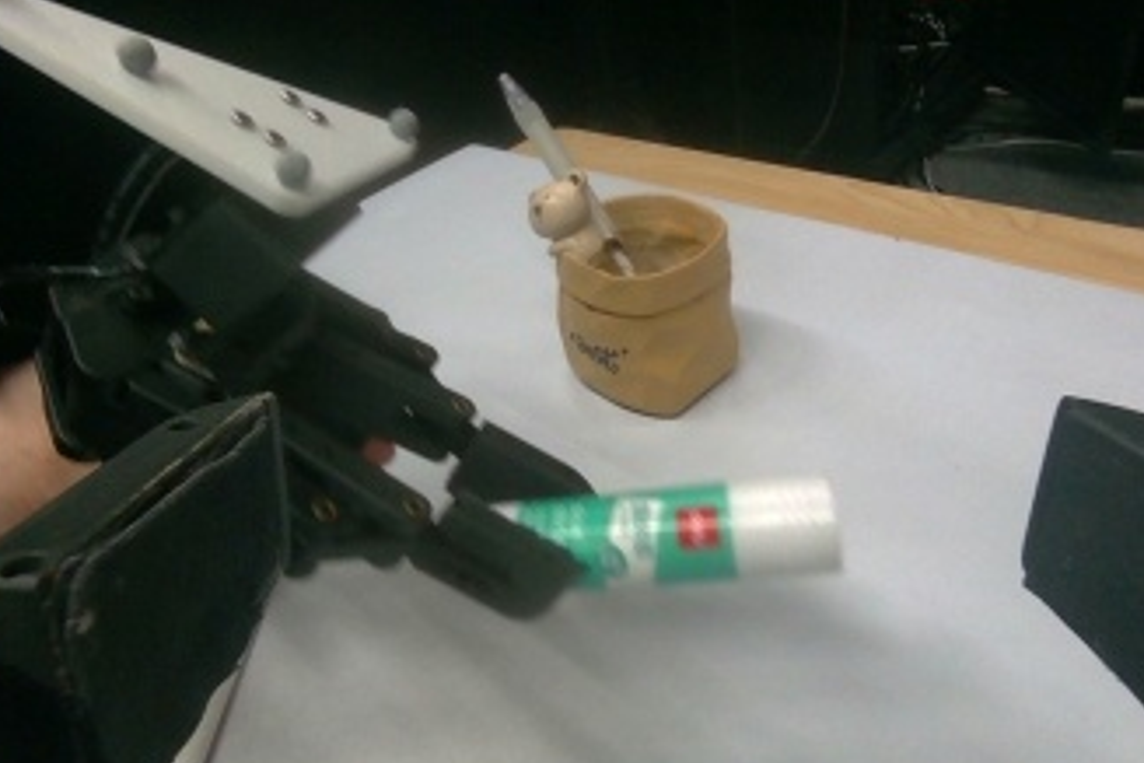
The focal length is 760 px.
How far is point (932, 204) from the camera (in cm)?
49.2
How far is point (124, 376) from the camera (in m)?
0.158
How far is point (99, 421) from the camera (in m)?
0.159
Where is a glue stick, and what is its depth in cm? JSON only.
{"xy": [676, 533], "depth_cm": 19.0}
